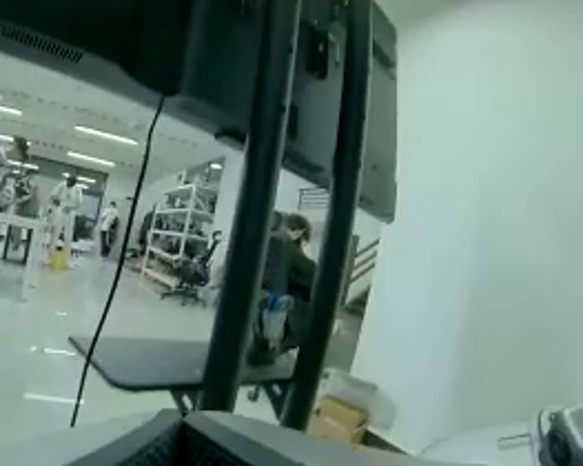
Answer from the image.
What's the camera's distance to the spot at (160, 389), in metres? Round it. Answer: Approx. 0.4 m
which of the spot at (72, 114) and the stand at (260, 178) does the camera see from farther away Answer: The spot at (72, 114)
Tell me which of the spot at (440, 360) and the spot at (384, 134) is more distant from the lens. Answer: The spot at (440, 360)
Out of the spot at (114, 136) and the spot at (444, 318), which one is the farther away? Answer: The spot at (114, 136)
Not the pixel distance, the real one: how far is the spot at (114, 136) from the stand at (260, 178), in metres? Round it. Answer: Approx. 4.8 m
